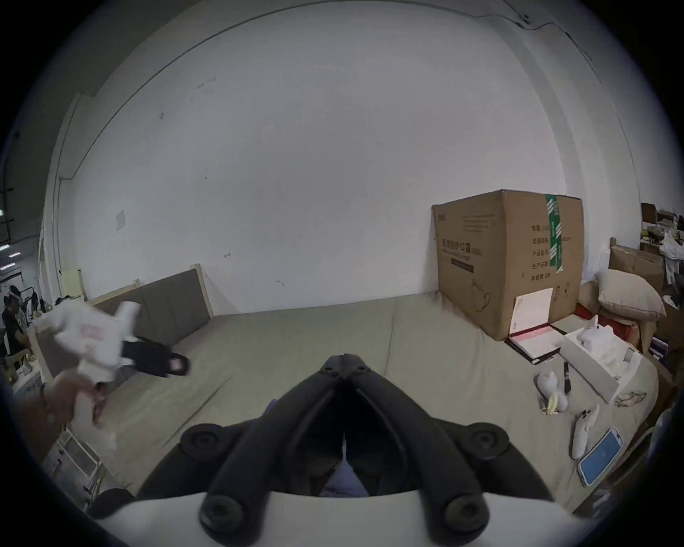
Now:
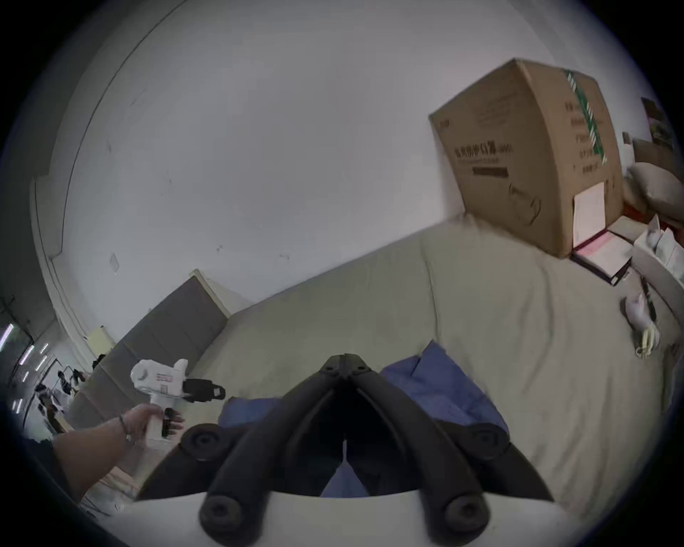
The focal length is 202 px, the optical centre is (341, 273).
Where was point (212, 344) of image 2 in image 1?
[191, 334]
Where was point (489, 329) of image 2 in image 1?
[423, 374]
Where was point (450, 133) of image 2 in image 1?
[442, 226]
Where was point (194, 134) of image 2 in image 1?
[242, 149]
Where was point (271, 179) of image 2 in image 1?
[292, 217]
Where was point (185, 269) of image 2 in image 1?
[187, 260]
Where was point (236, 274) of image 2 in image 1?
[233, 283]
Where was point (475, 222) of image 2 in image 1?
[441, 300]
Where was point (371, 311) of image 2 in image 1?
[342, 346]
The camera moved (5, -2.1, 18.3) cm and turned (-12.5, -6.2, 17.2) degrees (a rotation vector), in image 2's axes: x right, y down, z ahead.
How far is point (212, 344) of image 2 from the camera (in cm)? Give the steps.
Same point in image 1: (191, 334)
Lens distortion: too large to triangulate
Depth by eye: about 91.1 cm
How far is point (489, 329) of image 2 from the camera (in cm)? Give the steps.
Same point in image 1: (423, 374)
Lens distortion: too large to triangulate
Depth by eye: about 30.9 cm
